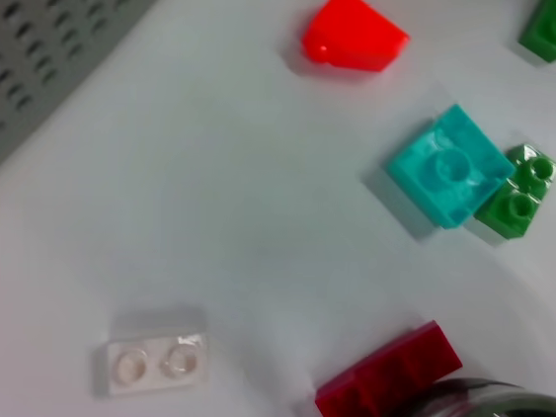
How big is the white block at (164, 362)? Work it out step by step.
Actual size ≈ 3.1 cm
Endpoints: (108, 369), (206, 358)
Size in pixels = √((206 - 108)² + (369 - 358)²) = 99 px
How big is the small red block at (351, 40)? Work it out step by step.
Actual size ≈ 3.1 cm
Endpoints: (317, 15), (385, 66)
Size in pixels = √((385 - 317)² + (66 - 15)²) = 85 px
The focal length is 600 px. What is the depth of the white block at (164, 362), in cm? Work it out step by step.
Depth = focal length × actual size / size in pixels = 600 × 3.1 / 99 = 18.8 cm
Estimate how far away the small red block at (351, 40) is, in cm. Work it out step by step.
Depth = focal length × actual size / size in pixels = 600 × 3.1 / 85 = 21.9 cm
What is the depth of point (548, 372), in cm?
21.7
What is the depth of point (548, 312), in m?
0.221
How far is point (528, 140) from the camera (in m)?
0.231
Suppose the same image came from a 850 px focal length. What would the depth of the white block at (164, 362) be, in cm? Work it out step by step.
Depth = focal length × actual size / size in pixels = 850 × 3.1 / 99 = 26.6 cm
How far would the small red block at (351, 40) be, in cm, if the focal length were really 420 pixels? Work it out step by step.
Depth = focal length × actual size / size in pixels = 420 × 3.1 / 85 = 15.3 cm
